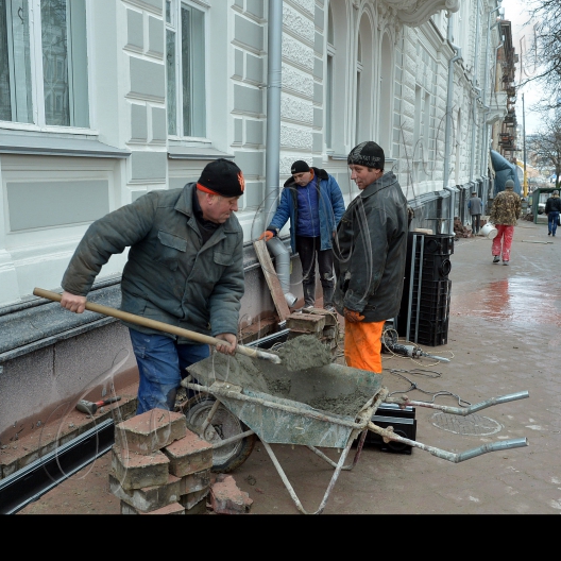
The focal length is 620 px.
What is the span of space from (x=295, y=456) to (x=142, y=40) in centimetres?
316

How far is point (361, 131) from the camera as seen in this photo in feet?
36.6

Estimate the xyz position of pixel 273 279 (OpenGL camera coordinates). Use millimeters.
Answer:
(-73, 7, -6591)

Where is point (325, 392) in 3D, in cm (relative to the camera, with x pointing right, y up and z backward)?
(26, -65, -358)

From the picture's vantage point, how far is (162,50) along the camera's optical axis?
478 cm

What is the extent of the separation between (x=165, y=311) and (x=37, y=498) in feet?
3.89

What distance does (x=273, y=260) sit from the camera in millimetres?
6743

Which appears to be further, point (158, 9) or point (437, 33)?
point (437, 33)

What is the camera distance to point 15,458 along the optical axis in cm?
335

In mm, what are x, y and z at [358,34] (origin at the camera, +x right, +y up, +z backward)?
(1256, 3958, -9751)

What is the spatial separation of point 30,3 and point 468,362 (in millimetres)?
4660

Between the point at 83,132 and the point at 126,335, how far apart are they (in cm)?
147

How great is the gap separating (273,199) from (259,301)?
114 centimetres

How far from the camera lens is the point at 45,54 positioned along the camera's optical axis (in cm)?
412

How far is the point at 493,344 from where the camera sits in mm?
6523

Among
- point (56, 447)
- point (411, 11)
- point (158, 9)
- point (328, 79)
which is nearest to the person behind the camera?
point (56, 447)

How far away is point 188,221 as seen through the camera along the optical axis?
3197 millimetres

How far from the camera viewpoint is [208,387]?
3.20 metres

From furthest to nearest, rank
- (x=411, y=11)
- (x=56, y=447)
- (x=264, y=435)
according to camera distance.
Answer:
1. (x=411, y=11)
2. (x=56, y=447)
3. (x=264, y=435)

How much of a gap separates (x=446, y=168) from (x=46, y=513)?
1563cm

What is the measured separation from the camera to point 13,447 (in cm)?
349

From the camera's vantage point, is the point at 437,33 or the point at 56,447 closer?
the point at 56,447

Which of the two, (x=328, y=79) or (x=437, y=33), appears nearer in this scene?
(x=328, y=79)
